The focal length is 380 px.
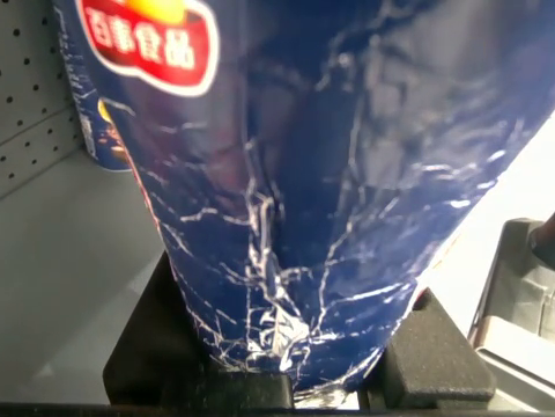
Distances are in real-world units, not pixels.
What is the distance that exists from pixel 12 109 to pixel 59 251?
0.411 feet

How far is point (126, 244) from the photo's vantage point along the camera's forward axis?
349 mm

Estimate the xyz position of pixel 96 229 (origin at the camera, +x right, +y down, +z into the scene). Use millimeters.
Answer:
(-169, 20, 349)

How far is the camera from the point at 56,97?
339 millimetres

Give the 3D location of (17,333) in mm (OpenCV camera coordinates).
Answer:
(-197, 95, 277)

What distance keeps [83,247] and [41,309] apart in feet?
0.210

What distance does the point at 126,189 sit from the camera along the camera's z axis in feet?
1.267

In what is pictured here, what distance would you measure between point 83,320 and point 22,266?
0.073 meters

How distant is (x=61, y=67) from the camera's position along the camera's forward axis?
0.327 m

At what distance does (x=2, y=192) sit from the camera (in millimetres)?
336

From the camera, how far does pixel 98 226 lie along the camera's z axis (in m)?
0.351

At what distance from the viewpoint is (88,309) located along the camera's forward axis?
11.93 inches

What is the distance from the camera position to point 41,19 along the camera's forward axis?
28.6cm

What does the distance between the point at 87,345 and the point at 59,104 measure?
0.219m

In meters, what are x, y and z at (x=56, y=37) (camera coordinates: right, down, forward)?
(-0.182, -0.141, 0.306)

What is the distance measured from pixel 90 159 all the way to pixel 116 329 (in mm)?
191

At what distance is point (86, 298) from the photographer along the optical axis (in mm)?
308
